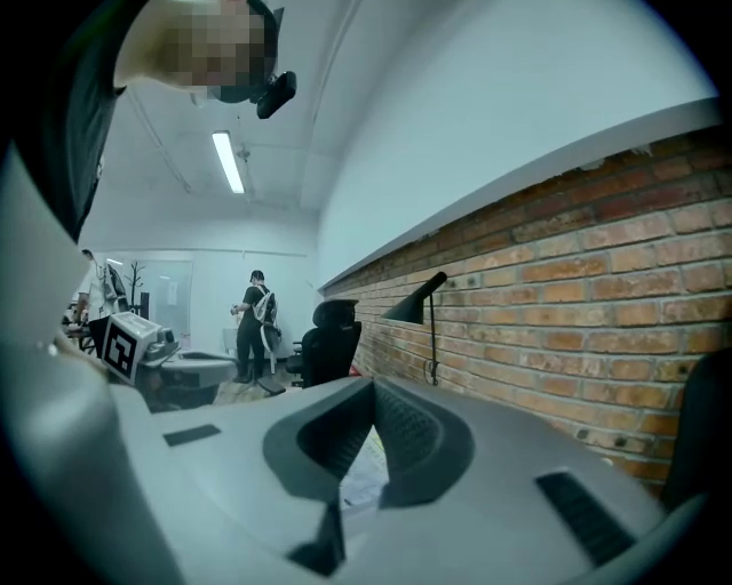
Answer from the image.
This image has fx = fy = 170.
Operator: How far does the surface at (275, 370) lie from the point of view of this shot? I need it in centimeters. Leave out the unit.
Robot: 271.0
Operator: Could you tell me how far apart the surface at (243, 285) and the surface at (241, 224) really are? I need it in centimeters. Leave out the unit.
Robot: 130.2
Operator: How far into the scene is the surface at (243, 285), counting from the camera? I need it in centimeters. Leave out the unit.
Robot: 299.5
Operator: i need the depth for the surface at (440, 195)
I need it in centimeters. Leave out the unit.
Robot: 51.7
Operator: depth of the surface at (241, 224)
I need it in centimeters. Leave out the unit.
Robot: 303.5
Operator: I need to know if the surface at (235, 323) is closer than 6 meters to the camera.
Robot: yes
